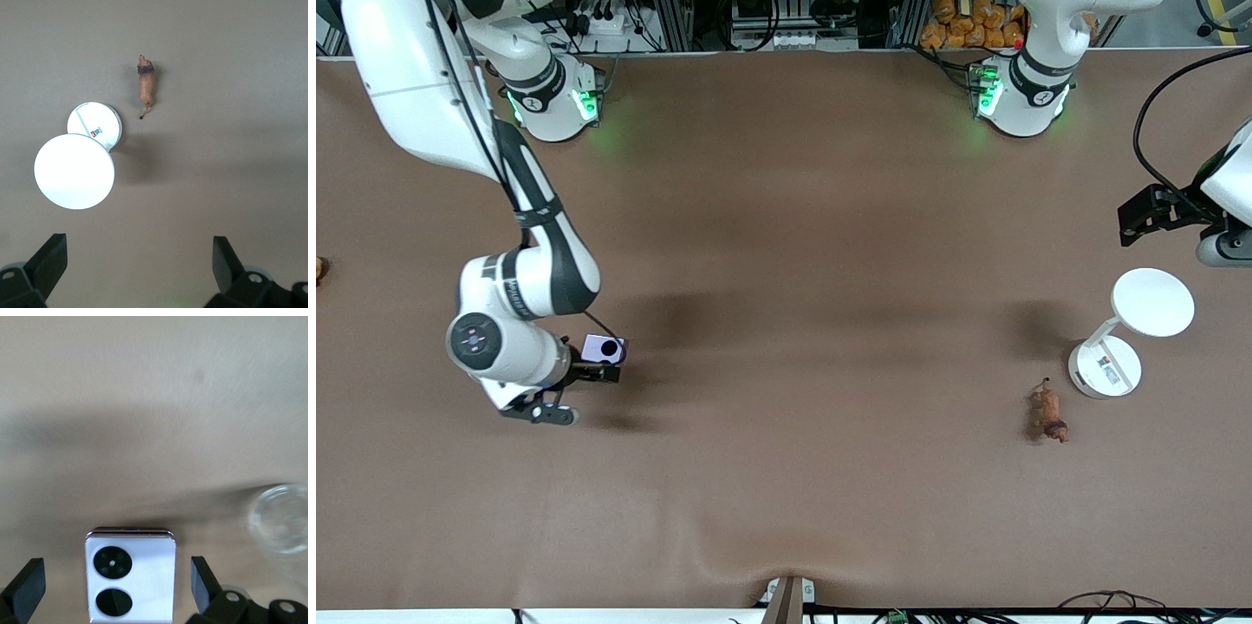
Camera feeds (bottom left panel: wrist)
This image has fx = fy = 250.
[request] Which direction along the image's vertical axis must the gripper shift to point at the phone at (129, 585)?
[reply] Down.
